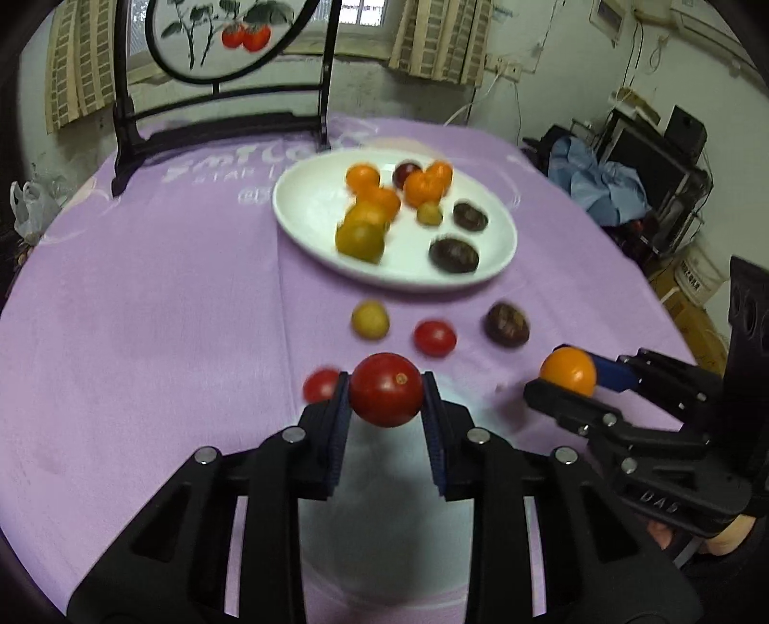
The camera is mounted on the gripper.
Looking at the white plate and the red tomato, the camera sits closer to the red tomato.
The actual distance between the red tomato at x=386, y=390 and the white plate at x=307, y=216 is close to 9.1in.
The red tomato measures 1.1in across.
